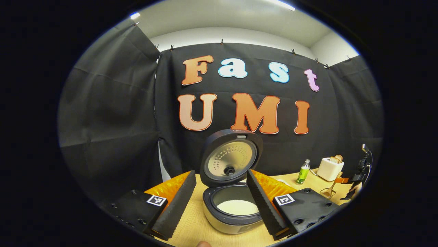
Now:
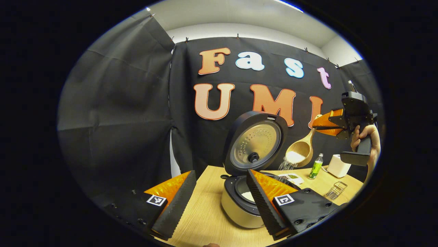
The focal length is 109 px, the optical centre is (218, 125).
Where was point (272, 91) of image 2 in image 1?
[255, 99]
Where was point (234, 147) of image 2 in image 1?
[207, 163]
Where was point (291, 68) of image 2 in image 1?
[275, 72]
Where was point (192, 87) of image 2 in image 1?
[177, 98]
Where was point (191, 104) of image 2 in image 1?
[176, 116]
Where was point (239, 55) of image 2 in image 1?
[222, 62]
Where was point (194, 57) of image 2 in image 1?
[178, 66]
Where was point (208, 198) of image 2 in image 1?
[194, 205]
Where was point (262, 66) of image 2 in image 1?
[245, 73]
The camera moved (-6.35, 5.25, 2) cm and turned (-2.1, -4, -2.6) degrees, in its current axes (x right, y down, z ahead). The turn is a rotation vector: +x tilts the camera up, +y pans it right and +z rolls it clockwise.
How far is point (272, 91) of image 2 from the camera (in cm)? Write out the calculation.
In image 1: (255, 99)
Lens distortion: too large to triangulate
Depth ≈ 69.3 cm
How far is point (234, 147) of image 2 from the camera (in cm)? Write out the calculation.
In image 1: (207, 163)
Lens distortion: too large to triangulate
Depth ≈ 31.4 cm
